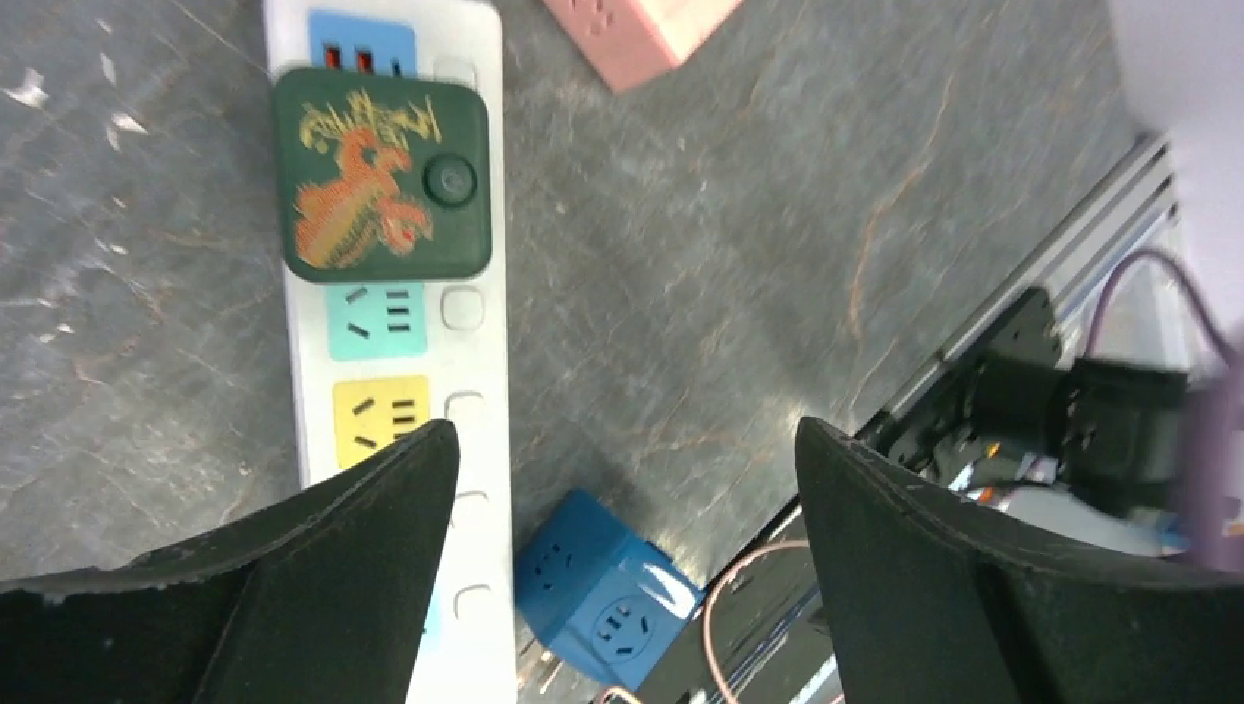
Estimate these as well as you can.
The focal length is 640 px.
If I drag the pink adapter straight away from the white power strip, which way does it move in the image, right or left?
Right

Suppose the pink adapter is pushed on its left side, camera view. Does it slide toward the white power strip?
No

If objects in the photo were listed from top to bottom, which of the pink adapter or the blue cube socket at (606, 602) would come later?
The blue cube socket

